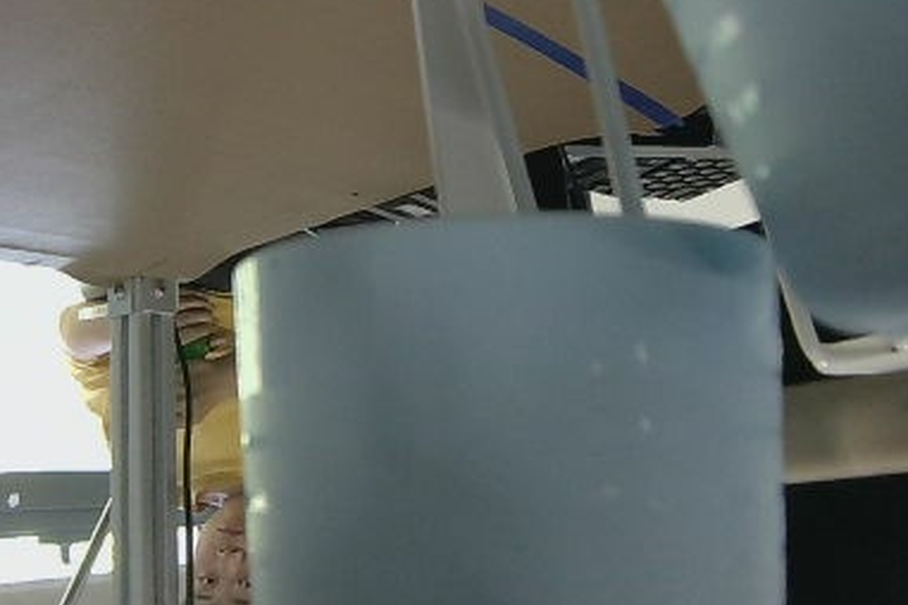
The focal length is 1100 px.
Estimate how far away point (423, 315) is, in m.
0.11
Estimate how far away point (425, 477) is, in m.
0.11
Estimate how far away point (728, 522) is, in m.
0.11
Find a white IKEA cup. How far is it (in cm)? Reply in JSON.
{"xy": [513, 418], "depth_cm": 10.5}
